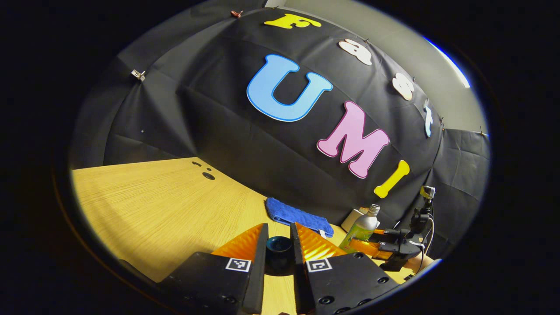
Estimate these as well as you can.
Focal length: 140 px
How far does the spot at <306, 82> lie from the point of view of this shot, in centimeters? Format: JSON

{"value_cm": 55.8}

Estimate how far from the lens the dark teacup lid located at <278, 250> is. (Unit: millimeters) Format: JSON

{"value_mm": 100}

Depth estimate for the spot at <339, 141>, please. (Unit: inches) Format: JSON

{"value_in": 24.9}

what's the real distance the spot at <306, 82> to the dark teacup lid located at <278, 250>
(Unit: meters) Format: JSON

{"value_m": 0.689}

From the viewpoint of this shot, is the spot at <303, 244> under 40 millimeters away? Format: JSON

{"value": false}

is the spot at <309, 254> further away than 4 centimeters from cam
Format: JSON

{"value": true}

